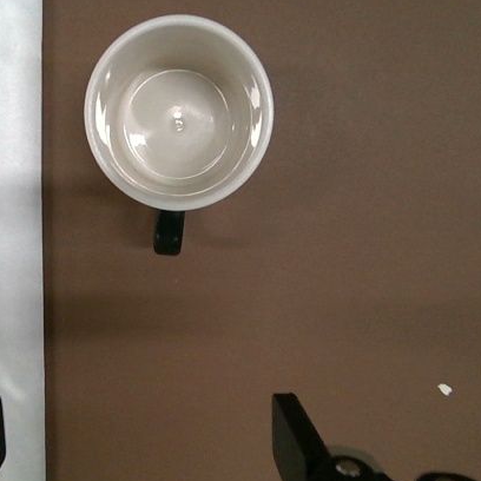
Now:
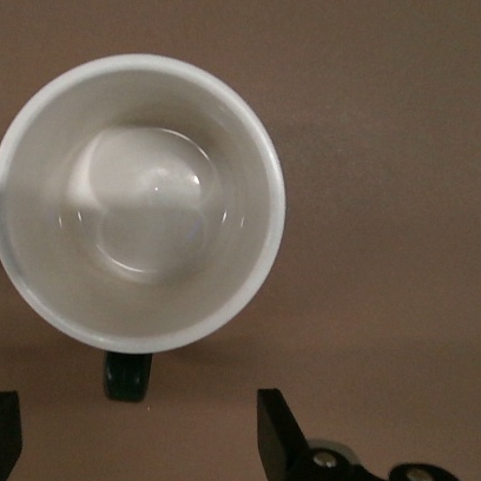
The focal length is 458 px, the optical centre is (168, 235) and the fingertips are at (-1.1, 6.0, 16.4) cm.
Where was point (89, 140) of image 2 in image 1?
[133, 78]
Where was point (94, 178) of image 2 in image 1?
[136, 106]
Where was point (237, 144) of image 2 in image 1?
[242, 79]
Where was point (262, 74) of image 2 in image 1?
[261, 28]
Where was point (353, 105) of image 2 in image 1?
[327, 51]
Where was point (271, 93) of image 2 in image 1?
[267, 42]
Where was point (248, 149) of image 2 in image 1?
[249, 79]
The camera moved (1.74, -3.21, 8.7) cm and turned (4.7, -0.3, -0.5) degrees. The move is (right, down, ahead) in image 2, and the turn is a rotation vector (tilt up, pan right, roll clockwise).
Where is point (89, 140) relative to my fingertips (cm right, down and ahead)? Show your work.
In image 1: (133, 78)
Lens distortion: small
Without the rotation = (133, 78) rotated by (-4.7, 0.3, 0.5) degrees = (137, 119)
Shift in x = 137 − 89 = 48 px
Pixels from centre = 137 − 168 = -31 px
Depth = (focal length × move right − pixels from centre × move ahead) ÷ shift = (458 × 1.74 − (-31) × 8.7) ÷ 48 = (796.92 − (-269.7)) ÷ 48 = 1066.62 ÷ 48 = 22.2 cm
Right of the camera = (x − centre x) × depth ÷ focal length = (89 − 168) × 22.2 ÷ 458 = -3.8 cm
Down from the camera = (y − centre y) × depth ÷ focal length = (140 − 235) × 22.2 ÷ 458 = -4.6 cm
Offset = (right, down, depth) − fingertips = (-3.8, -4.6, 22.2) − (-1.1, 6.0, 16.4) = (-2.7, -10.6, 5.8) cm
Between the fingers? no
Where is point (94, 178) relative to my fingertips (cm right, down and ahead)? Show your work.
In image 1: (136, 106)
Lens distortion: small
Without the rotation = (136, 106) rotated by (-4.7, 0.3, 0.5) degrees = (140, 146)
Shift in x = 140 − 94 = 46 px
Pixels from centre = 140 − 168 = -28 px
Depth = (focal length × move right − pixels from centre × move ahead) ÷ shift = (458 × 1.74 − (-28) × 8.7) ÷ 46 = (796.92 − (-243.6)) ÷ 46 = 1040.52 ÷ 46 = 22.6 cm
Right of the camera = (x − centre x) × depth ÷ focal length = (94 − 168) × 22.6 ÷ 458 = -3.7 cm
Down from the camera = (y − centre y) × depth ÷ focal length = (178 − 235) × 22.6 ÷ 458 = -2.8 cm
Offset = (right, down, depth) − fingertips = (-3.7, -2.8, 22.6) − (-1.1, 6.0, 16.4) = (-2.6, -8.8, 6.2) cm
Between the fingers? no
